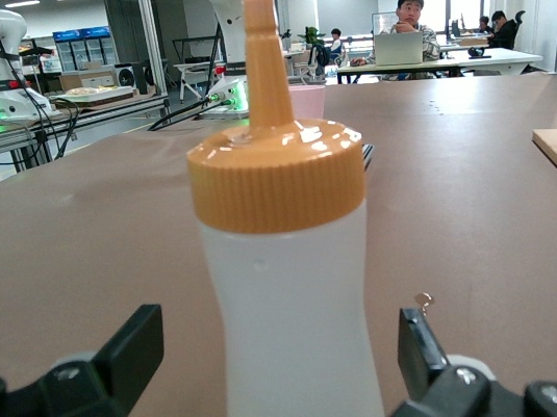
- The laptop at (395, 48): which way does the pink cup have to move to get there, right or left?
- right
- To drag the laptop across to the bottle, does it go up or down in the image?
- down
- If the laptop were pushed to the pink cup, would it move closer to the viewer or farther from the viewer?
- closer
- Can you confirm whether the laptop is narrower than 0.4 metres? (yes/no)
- yes
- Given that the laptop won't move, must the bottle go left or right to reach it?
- right
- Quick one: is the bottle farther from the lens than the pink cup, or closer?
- closer
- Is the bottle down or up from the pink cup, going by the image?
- down
